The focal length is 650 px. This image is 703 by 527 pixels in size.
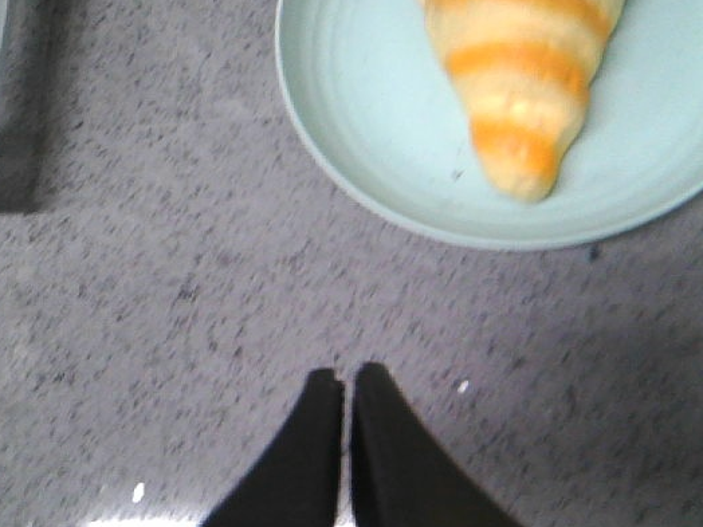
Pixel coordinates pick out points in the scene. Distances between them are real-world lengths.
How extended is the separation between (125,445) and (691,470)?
0.213 meters

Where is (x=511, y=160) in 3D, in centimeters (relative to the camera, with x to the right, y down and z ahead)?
(6.0, -3.9, 24.4)

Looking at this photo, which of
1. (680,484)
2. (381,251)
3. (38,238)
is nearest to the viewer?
(680,484)

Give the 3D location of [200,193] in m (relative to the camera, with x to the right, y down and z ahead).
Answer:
(-0.068, -0.031, 0.295)

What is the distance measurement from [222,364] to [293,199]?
0.249ft

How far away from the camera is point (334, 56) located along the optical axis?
0.293 meters

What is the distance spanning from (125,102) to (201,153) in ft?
0.167

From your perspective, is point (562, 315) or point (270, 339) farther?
point (270, 339)

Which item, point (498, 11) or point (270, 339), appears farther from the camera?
point (270, 339)

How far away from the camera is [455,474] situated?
0.266ft

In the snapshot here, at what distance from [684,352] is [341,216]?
140 mm

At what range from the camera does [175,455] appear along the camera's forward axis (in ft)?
0.880

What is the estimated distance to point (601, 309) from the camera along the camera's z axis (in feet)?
0.814

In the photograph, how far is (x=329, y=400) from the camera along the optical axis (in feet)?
0.330

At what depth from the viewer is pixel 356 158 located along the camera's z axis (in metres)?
0.272

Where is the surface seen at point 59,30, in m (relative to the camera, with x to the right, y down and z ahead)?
(-0.150, -0.120, 0.336)

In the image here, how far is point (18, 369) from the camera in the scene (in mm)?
292

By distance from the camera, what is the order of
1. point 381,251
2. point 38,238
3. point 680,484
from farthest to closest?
1. point 38,238
2. point 381,251
3. point 680,484

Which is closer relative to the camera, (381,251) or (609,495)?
(609,495)

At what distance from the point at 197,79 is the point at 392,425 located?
0.845ft

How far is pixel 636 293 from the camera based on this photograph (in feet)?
0.810

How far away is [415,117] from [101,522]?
20.9 cm

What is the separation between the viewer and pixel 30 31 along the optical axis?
13.37 inches
